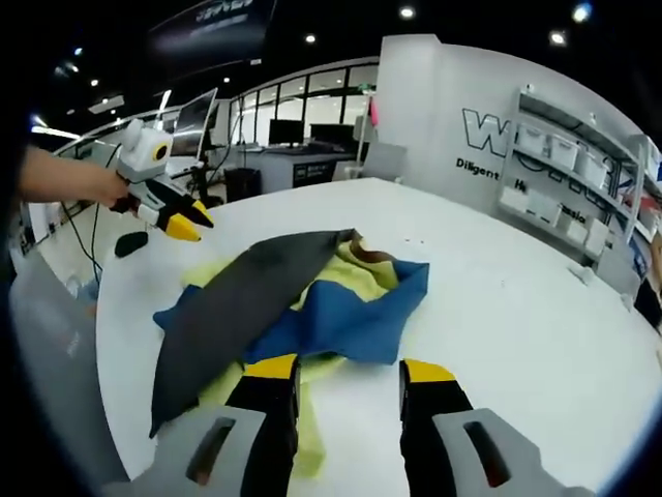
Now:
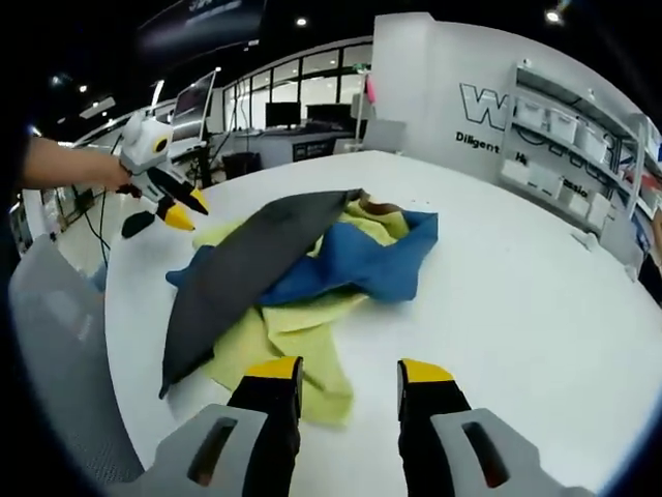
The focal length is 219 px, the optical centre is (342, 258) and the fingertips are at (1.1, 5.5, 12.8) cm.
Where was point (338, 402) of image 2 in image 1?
[311, 459]
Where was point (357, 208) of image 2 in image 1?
[348, 252]
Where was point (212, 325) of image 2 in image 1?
[197, 372]
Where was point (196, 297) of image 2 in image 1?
[182, 340]
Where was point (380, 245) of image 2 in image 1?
[364, 303]
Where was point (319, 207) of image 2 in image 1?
[308, 250]
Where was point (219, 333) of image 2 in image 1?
[204, 382]
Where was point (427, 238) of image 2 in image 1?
[416, 292]
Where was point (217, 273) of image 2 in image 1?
[203, 318]
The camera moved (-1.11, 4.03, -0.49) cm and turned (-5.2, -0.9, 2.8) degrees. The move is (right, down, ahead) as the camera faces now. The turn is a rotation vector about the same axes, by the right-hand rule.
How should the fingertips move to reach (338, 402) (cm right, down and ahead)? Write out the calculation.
Same point in image 1: (311, 459)
Lens distortion: too large to triangulate
Estimated depth ~ 12.9 cm
Right of the camera ~ -0.3 cm
Down from the camera ~ 10.0 cm
From the fingertips = (right, down, depth) - fingertips = (-0.3, 10.0, 12.9) - (1.1, 5.5, 12.8) = (-1.4, 4.5, 0.1) cm
Between the fingers? no
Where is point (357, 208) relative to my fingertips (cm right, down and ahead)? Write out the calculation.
Same point in image 1: (348, 252)
Lens distortion: small
Corrected for the turn = (348, 252) rotated by (5.2, 0.9, -2.8) degrees = (351, 232)
Disparity in y = 232 - 208 = 24 px
Pixels from centre = 232 - 258 = -26 px
Depth = (focal length * move down - pixels from centre * move ahead) / disparity = (219 * 4.03 - (-26) * (-0.49)) / 24 = (882.57 - 12.74) / 24 = 869.83 / 24 = 36.2 cm
Right of the camera ~ 2.4 cm
Down from the camera ~ -8.4 cm
From the fingertips = (right, down, depth) - fingertips = (2.4, -8.4, 36.2) - (1.1, 5.5, 12.8) = (1.3, -13.9, 23.4) cm
Between the fingers? no
